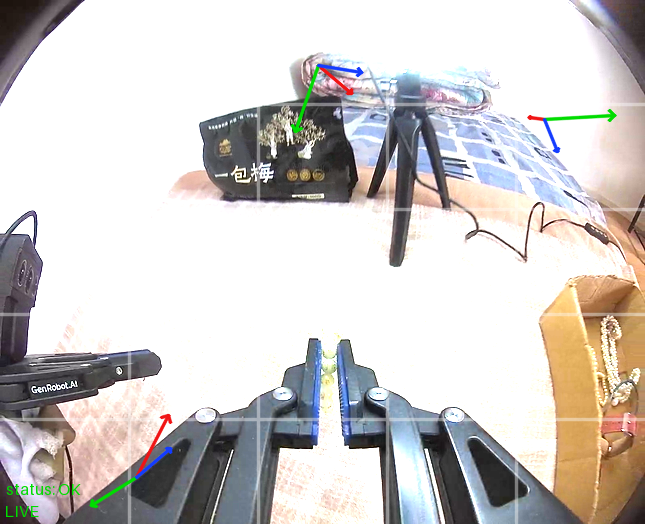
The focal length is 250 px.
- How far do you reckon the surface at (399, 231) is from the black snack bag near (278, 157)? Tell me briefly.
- Just about 195 millimetres.
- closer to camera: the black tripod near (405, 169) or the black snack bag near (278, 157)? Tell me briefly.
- Pretty sure it's the black tripod.
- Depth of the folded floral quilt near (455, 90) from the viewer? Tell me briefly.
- The folded floral quilt near (455, 90) sits about 607 millimetres away.
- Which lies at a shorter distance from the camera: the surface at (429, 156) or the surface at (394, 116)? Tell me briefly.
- The surface at (394, 116) is the nearer one.
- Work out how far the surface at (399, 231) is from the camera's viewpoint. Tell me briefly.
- About 248 millimetres.
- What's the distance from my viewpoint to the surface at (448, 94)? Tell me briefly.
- The surface at (448, 94) sits about 631 millimetres away.
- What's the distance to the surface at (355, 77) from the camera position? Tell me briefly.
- Around 685 millimetres.
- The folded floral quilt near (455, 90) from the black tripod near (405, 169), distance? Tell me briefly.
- Straight line: 804 millimetres.
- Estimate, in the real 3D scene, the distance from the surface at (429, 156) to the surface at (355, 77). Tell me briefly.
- Around 751 millimetres, point to point.
